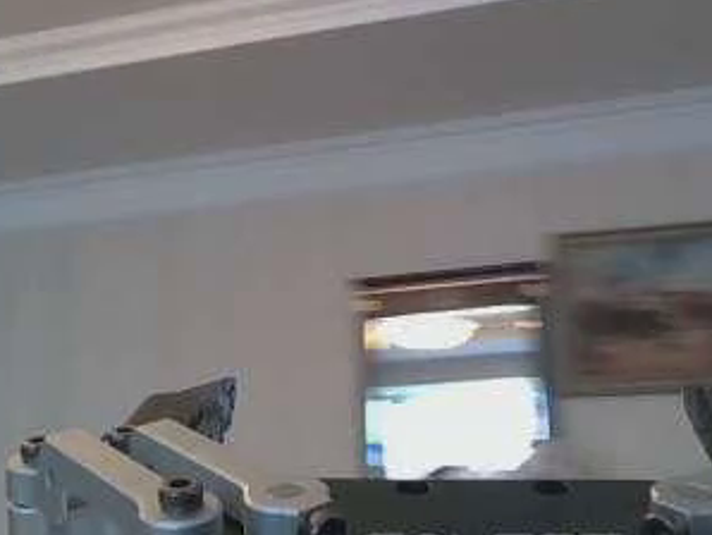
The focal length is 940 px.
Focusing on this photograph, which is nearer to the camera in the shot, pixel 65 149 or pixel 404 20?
pixel 404 20

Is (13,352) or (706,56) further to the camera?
(13,352)

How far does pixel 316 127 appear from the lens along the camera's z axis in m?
3.80

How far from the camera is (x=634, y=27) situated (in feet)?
9.73

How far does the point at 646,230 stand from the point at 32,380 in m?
2.68

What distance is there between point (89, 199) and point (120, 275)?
418 millimetres

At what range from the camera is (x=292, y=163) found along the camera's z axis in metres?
4.02

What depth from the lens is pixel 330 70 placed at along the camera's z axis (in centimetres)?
325.4

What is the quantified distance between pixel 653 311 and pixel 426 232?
3.058ft

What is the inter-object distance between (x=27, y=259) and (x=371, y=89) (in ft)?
6.29

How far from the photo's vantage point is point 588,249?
3.52 metres

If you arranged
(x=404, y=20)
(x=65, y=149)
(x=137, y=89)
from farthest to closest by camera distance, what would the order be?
(x=65, y=149) → (x=137, y=89) → (x=404, y=20)

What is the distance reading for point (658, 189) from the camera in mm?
3474

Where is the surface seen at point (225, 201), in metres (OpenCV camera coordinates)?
(-0.558, -0.290, 4.086)

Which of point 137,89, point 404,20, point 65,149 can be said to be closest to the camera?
point 404,20

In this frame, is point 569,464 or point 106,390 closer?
point 569,464

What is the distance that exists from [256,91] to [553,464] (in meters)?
1.67

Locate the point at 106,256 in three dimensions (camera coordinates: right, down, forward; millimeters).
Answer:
(-1099, -55, 4229)

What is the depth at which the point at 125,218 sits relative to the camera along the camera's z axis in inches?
166.94

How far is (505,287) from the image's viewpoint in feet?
11.60

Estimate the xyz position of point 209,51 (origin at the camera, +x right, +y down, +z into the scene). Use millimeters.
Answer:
(-486, -721, 3096)

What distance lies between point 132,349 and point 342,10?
1873mm

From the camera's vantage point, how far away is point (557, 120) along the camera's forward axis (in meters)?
3.66
